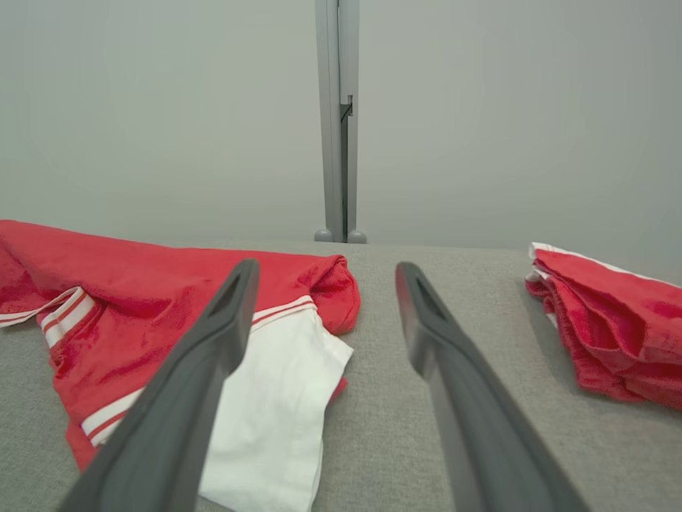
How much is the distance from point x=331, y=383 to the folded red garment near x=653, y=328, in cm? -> 17.5 centimetres
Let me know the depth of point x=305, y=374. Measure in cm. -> 20.0 centimetres
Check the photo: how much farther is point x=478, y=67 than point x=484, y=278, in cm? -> 20.2 centimetres
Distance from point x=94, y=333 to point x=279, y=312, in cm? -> 12.7 centimetres
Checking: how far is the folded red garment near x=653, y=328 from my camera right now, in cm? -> 18.3 centimetres
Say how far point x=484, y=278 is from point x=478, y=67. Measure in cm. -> 38.7 centimetres
